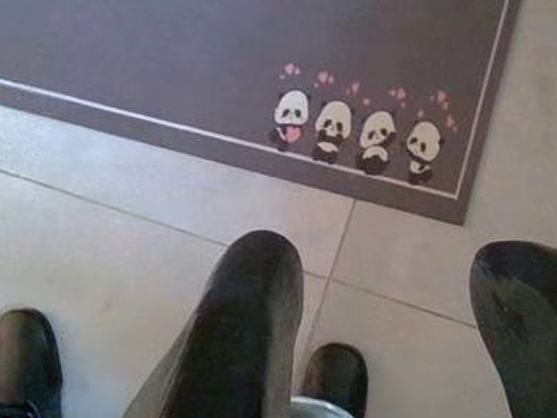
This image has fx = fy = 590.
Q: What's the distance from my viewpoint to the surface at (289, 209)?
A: 65.0 cm
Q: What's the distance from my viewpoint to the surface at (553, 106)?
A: 62.4 cm
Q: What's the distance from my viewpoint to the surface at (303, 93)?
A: 66.2 cm
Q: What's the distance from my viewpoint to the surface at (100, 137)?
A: 69.1 cm
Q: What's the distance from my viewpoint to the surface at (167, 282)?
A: 65.9 cm
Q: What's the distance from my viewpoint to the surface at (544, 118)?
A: 62.3 cm
